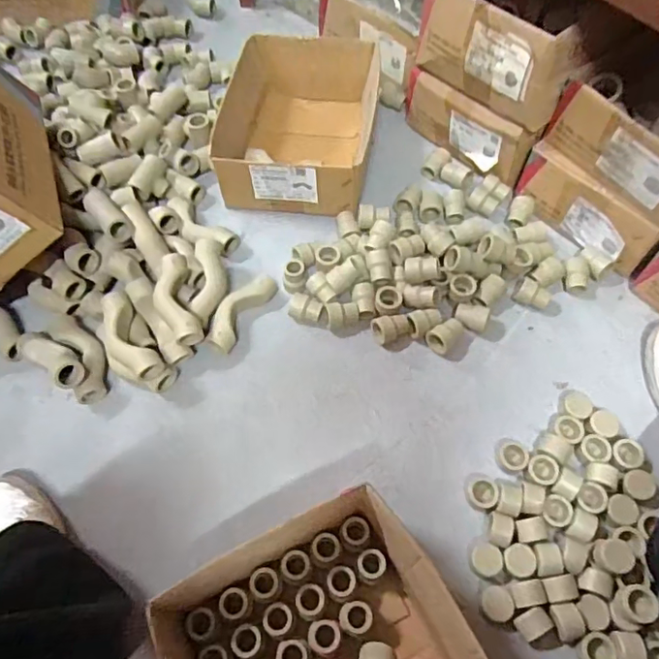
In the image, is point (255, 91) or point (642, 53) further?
point (255, 91)

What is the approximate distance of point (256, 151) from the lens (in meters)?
0.818

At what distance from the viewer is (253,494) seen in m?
0.640

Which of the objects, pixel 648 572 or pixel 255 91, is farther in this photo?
pixel 255 91

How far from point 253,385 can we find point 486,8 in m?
0.524

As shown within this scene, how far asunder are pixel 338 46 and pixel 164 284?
453 millimetres

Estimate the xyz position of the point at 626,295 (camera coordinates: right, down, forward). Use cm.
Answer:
(39.7, -4.6, 73.3)

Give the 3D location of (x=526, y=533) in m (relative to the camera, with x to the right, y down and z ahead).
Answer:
(0.207, 0.214, 0.576)

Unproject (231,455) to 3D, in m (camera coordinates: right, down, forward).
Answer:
(-0.118, 0.151, 0.658)

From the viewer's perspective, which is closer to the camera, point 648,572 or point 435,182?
point 648,572

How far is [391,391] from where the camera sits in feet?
2.207

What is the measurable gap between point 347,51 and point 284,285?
1.241 feet

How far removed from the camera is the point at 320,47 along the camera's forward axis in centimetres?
82.9

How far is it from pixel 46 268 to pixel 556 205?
0.681 meters

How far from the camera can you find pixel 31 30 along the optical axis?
0.934m

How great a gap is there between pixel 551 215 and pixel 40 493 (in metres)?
0.728

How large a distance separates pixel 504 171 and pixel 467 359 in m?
0.287

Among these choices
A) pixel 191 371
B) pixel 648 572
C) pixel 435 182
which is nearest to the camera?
pixel 648 572

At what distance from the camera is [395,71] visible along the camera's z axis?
0.860 metres

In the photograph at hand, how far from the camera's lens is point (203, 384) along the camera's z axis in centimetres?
68.5

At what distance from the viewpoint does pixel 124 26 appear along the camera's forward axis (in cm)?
91.4

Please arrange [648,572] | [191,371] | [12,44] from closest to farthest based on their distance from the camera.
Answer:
[648,572] < [191,371] < [12,44]

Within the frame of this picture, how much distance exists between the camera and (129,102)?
2.794ft
